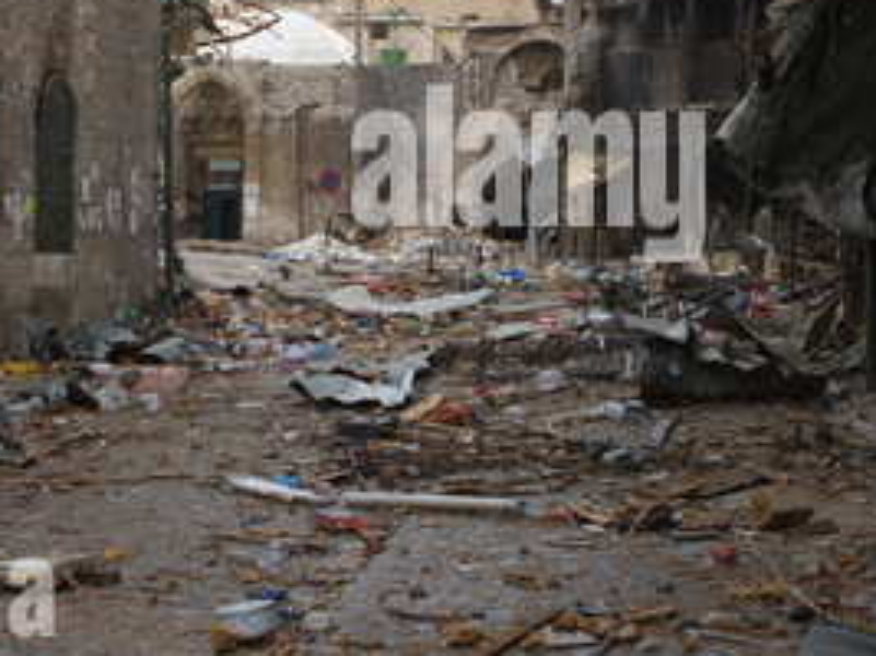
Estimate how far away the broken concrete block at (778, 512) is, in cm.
513.5
